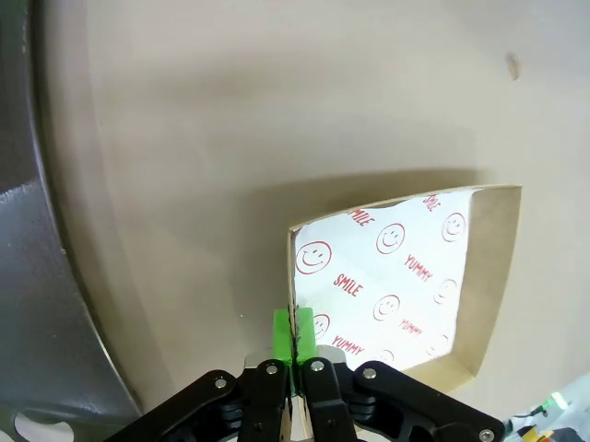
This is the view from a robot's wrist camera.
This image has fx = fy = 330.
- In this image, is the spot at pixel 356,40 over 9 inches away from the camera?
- nope
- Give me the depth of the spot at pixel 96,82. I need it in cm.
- approximately 13.5 centimeters
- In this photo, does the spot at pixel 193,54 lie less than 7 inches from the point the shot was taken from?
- yep
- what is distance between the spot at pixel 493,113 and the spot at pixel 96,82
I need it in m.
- approximately 0.214 meters
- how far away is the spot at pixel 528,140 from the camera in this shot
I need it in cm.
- approximately 16.8 centimeters
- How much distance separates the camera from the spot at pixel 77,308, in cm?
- approximately 17.2 centimeters
